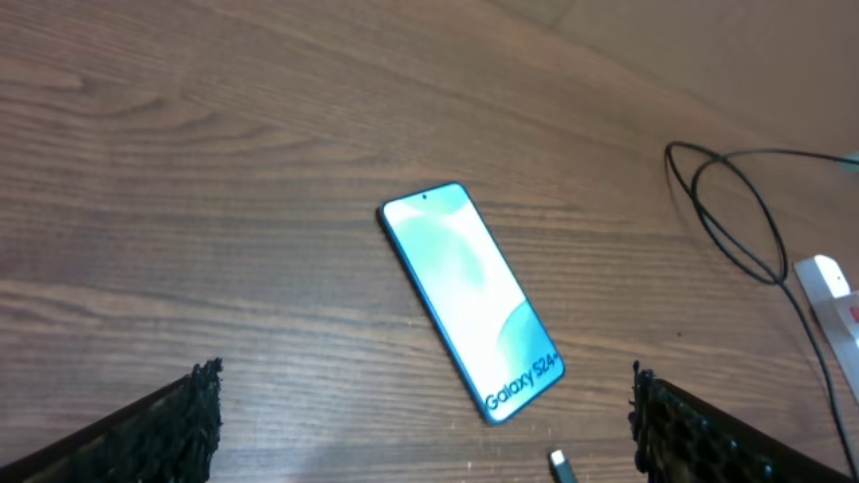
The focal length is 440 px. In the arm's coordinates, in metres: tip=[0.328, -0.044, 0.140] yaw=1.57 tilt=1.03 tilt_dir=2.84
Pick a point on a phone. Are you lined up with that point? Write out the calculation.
Phone: at (502, 349)
Going straight down, the gripper lands at: (289, 443)
Gap right in the picture ≈ 0.126 m
Gap up in the picture ≈ 0.060 m
Picture right, in the arm's axes = (cos(yaw), sin(yaw)) = (cos(1.57), sin(1.57)) = (0.001, 1.000)
Picture up, in the arm's axes = (-sin(yaw), cos(yaw)) = (-1.000, 0.001)
Move = gap right × picture right + gap up × picture up = 0.126 × (0.001, 1.000) + 0.060 × (-1.000, 0.001) = (-0.060, 0.126) m
Target = tip + move = (0.328, -0.044) + (-0.060, 0.126) = (0.268, 0.082) m
Length of the move = √((-0.060)² + 0.126²) = 0.140 m
Lined up (within 0.02 m)? 0.140 ≥ 0.02, so no
